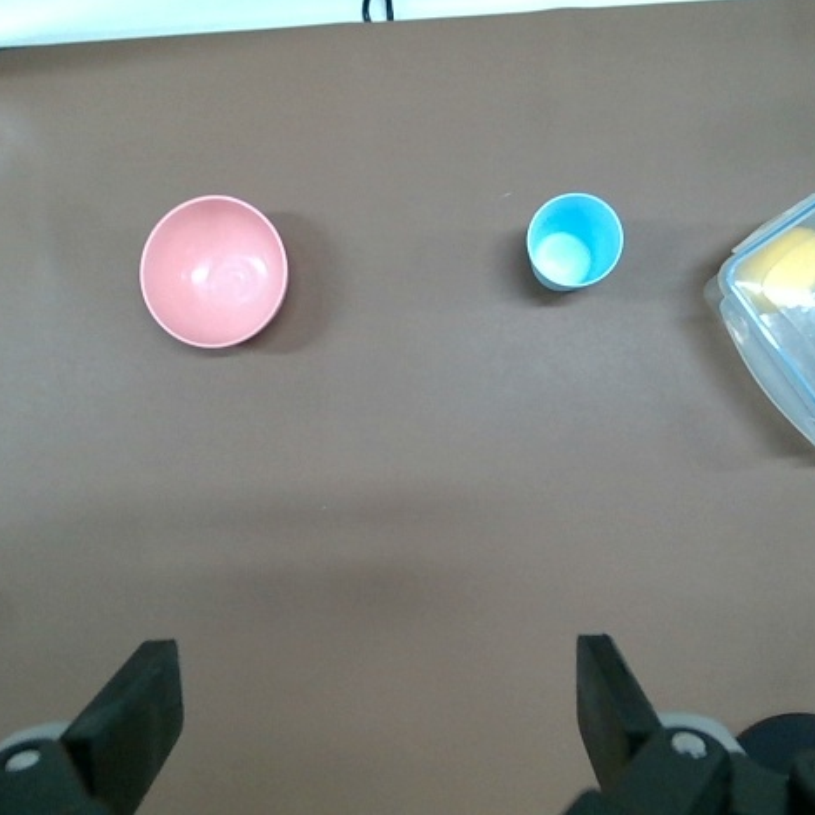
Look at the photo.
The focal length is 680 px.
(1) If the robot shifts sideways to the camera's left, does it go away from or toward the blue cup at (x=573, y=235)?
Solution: Away from
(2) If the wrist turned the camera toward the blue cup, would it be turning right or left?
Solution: Right
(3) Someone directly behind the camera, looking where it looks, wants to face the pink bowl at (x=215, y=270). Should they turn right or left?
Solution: Left
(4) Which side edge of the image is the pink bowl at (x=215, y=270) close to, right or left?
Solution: Left
